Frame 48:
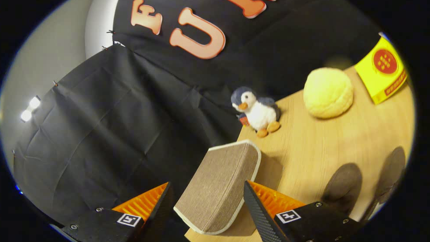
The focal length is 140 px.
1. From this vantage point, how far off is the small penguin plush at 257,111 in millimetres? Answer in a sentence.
The camera sees the small penguin plush at 257,111 at a depth of 532 mm.
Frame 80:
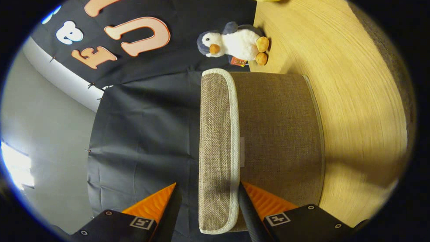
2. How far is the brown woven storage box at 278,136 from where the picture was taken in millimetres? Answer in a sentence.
In camera coordinates, the brown woven storage box at 278,136 has a depth of 173 mm.
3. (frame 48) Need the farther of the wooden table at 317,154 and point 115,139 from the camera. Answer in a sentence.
For the wooden table at 317,154 versus point 115,139, the deeper object is point 115,139.
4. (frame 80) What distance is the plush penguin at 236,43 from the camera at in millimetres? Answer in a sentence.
From the lens, the plush penguin at 236,43 is about 354 mm away.
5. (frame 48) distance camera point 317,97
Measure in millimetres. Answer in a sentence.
The depth of point 317,97 is 314 mm.
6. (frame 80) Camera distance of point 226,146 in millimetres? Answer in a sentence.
From the lens, point 226,146 is about 138 mm away.
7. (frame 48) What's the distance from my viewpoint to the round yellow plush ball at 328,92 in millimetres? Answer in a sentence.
In camera coordinates, the round yellow plush ball at 328,92 has a depth of 283 mm.
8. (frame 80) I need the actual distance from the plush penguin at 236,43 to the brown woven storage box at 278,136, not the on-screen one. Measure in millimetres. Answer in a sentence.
Going straight from the plush penguin at 236,43 to the brown woven storage box at 278,136 covers 335 mm.
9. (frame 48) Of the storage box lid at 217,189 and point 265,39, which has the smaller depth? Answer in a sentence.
Depth-wise, of the storage box lid at 217,189 and point 265,39, the nearer is the storage box lid at 217,189.
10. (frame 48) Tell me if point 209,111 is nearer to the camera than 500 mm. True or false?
false
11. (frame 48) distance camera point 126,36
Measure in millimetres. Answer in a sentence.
The distance from the camera to point 126,36 is 829 mm.
